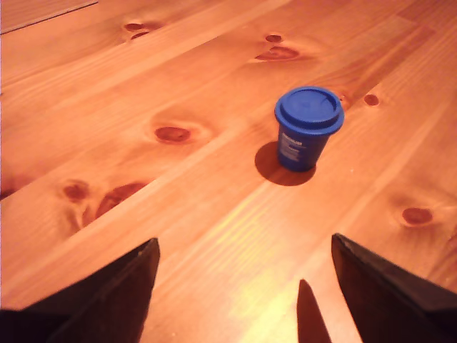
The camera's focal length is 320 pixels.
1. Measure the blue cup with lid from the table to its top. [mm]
Approximately 42 millimetres
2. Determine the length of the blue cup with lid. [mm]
Approximately 47 millimetres
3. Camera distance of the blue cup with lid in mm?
Approximately 163 millimetres
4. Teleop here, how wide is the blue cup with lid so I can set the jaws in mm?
Approximately 29 millimetres
